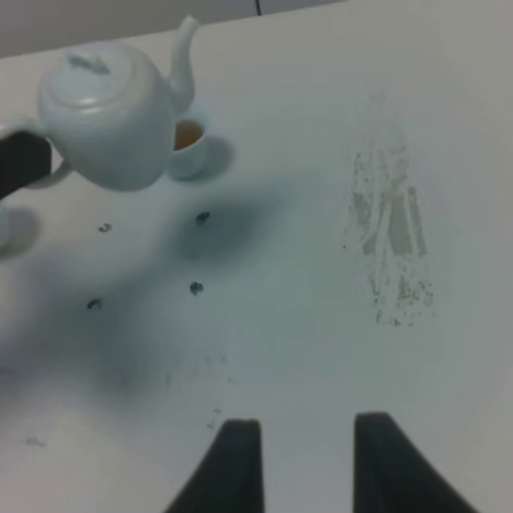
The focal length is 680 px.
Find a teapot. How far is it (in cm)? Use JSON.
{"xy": [108, 104], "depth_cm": 34.6}
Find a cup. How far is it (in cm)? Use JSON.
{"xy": [188, 158], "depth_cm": 52.8}
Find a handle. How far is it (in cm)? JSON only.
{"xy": [5, 129], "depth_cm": 33.8}
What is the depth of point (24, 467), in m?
0.101
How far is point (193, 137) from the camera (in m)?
0.538
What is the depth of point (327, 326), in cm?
43.7
